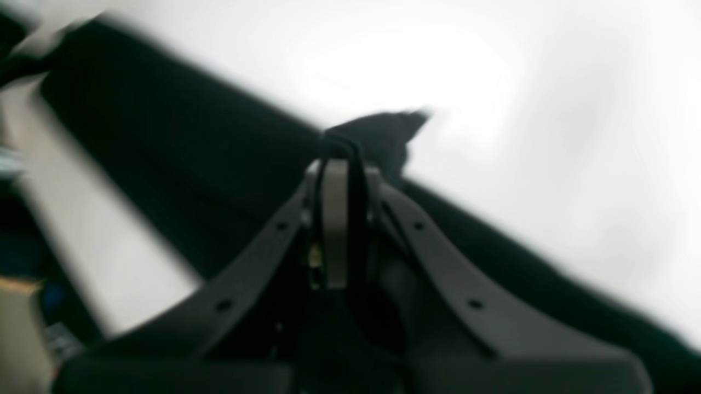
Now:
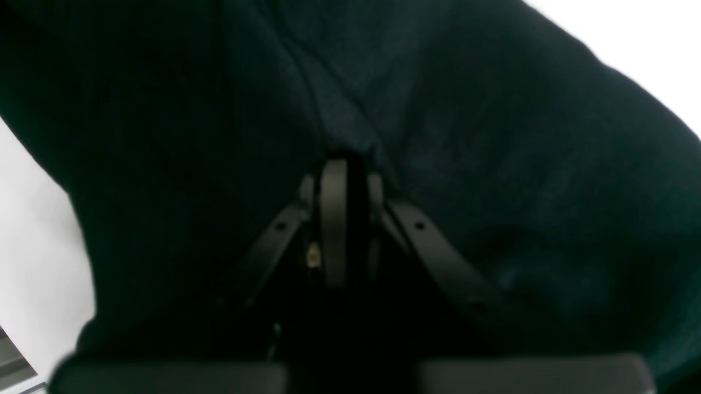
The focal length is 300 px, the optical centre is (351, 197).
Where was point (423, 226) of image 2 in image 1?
on the gripper
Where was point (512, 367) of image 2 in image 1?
on the gripper
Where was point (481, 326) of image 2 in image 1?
on the gripper
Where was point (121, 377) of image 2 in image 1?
on the gripper
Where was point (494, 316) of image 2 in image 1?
on the gripper
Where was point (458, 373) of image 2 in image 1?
on the gripper
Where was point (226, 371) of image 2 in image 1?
on the gripper
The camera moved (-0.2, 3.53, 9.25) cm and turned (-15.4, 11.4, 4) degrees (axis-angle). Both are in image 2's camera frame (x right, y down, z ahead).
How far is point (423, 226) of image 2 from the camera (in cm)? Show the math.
In image 1: it moves with the camera, so can't triangulate
Depth ~ 8.1 cm
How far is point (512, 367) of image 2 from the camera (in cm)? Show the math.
In image 1: it moves with the camera, so can't triangulate
Depth ~ 3.8 cm
